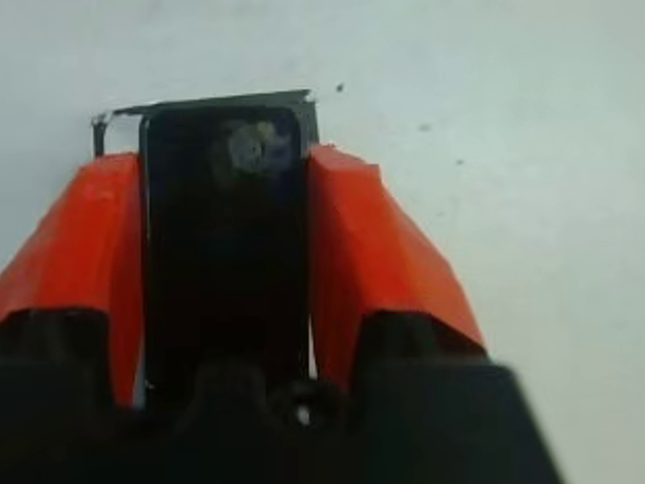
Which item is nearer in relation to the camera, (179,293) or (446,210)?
(179,293)

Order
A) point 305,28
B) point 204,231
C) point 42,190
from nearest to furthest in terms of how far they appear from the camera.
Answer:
1. point 204,231
2. point 42,190
3. point 305,28

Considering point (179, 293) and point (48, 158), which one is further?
point (48, 158)

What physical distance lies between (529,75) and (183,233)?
0.348 feet

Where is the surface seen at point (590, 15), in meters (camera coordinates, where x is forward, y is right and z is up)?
(0.175, 0.070, 0.060)

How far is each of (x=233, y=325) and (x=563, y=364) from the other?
0.270 ft

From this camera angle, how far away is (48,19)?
15.4cm

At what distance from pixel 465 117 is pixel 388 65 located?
0.93 inches

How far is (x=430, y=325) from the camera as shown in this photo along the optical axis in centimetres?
7.5

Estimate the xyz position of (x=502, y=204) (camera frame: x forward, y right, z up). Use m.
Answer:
(0.160, 0.043, 0.009)

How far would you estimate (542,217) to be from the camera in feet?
0.527

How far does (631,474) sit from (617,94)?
0.299ft

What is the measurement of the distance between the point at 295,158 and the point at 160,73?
0.064 meters

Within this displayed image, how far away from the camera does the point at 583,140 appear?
0.547 ft

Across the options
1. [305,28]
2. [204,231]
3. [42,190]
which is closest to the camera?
[204,231]

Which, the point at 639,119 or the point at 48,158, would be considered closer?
the point at 48,158

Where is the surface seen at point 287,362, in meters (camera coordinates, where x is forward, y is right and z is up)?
(0.114, -0.007, -0.022)

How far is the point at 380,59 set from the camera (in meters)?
0.165

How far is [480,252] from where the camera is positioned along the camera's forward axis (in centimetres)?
15.7

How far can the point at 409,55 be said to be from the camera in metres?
0.166

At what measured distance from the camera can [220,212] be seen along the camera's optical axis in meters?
0.110

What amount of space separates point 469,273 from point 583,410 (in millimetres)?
38

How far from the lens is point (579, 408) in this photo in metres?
0.151
